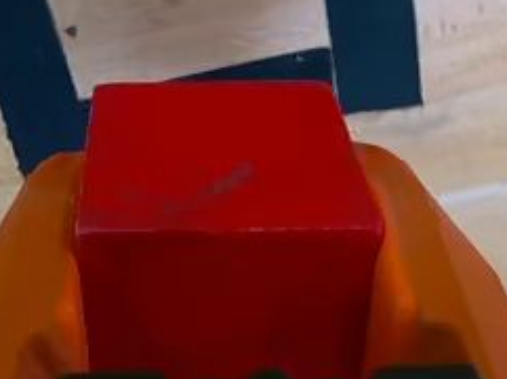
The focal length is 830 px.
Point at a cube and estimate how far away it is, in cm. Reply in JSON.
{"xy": [226, 222], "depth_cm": 10.7}
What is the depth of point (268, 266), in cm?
10.8
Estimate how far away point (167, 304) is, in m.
0.11
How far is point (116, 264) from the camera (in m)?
0.11
